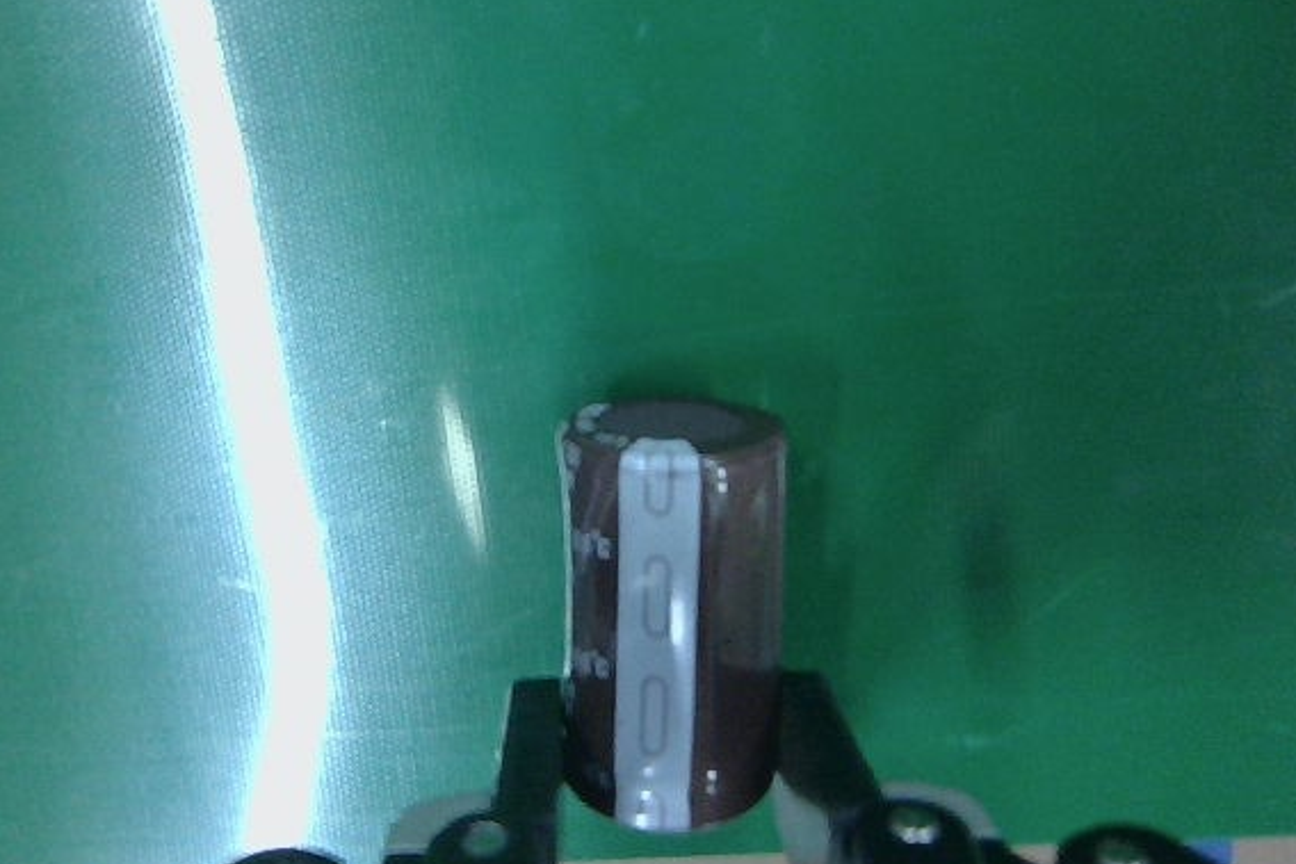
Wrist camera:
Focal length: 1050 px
**Length of the capacitor (longest side) in cm?**
5.6 cm

**Determine the physical width of the capacitor. Measure in cm.**
2.8 cm

